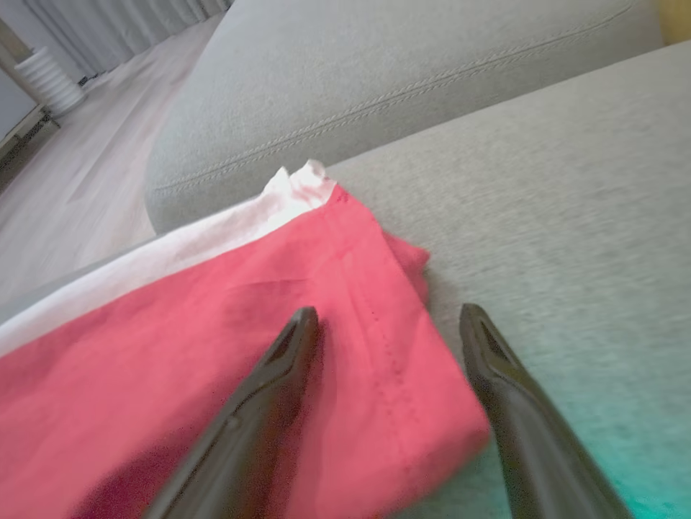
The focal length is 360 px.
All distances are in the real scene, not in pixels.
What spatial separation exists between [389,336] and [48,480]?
0.349ft

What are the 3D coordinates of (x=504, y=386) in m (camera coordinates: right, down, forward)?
(0.035, 0.028, 0.074)

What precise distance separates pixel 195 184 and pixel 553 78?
336 mm

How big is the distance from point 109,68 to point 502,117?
12.649 feet

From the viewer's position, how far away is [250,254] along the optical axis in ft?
0.474

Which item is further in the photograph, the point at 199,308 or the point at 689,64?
the point at 689,64

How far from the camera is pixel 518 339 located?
9.0 centimetres

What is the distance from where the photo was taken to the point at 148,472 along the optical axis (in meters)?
0.093

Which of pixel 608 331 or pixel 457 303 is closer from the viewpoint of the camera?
pixel 608 331

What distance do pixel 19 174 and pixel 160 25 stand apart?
1637 millimetres

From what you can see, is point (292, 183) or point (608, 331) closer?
point (608, 331)

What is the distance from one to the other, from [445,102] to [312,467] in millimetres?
305

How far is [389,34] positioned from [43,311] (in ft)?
1.111

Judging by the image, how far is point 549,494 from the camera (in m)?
0.053

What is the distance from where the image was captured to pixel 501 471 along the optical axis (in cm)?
7.1

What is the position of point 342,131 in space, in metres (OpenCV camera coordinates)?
(-0.001, -0.113, 0.328)

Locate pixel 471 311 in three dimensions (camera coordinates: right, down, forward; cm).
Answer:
(3.5, 1.4, 9.6)

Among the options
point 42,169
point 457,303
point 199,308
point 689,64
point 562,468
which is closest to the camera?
point 562,468

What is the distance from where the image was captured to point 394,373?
0.084 m

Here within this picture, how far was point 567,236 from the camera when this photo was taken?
10.7 cm

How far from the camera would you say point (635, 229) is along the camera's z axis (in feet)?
0.327

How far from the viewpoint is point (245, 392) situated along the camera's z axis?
0.263 feet

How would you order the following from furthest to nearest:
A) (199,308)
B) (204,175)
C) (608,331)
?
(204,175) → (199,308) → (608,331)
